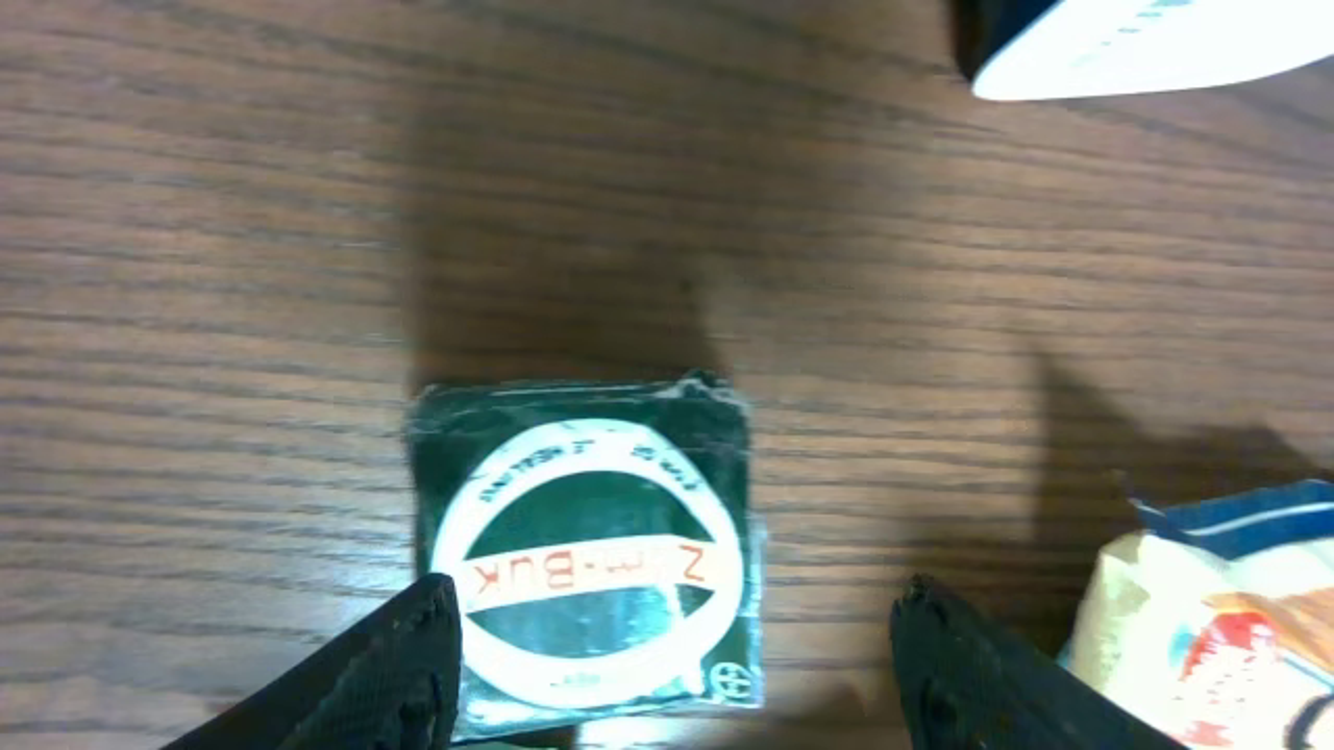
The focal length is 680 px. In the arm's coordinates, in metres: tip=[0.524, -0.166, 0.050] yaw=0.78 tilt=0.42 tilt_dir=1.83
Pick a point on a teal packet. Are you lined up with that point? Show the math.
Teal packet: at (586, 528)
Spot straight below the gripper: (636, 556)
Gap right in the picture: about -0.009 m
Gap up in the picture: about 0.006 m
Picture right, in the arm's axes = (cos(yaw), sin(yaw)) = (cos(0.78), sin(0.78)) = (0.711, 0.703)
Picture up, in the arm's axes = (-sin(yaw), cos(yaw)) = (-0.703, 0.711)
Move = gap right * picture right + gap up * picture up = -0.009 * (0.711, 0.703) + 0.006 * (-0.703, 0.711) = (-0.011, -0.002) m
Goal = tip + move = (0.524, -0.166) + (-0.011, -0.002) = (0.513, -0.168) m
Distance to move = sqrt((-0.011)^2 + (-0.002)^2) = 0.011 m
Lined up (within 0.02 m)? 0.011 < 0.02, so yes
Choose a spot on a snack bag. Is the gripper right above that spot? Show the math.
Snack bag: at (1201, 644)
Spot straight below the gripper: (636, 556)
Gap right in the picture: about 0.101 m
Gap up in the picture: about -0.017 m
Picture right, in the arm's axes = (cos(yaw), sin(yaw)) = (cos(0.78), sin(0.78)) = (0.711, 0.703)
Picture up, in the arm's axes = (-sin(yaw), cos(yaw)) = (-0.703, 0.711)
Move = gap right * picture right + gap up * picture up = 0.101 * (0.711, 0.703) + (-0.017) * (-0.703, 0.711) = (0.084, 0.059) m
Goal = tip + move = (0.524, -0.166) + (0.084, 0.059) = (0.608, -0.107) m
Distance to move = sqrt(0.084^2 + 0.059^2) = 0.103 m
Lined up (within 0.02 m)? 0.103 >= 0.02, so no
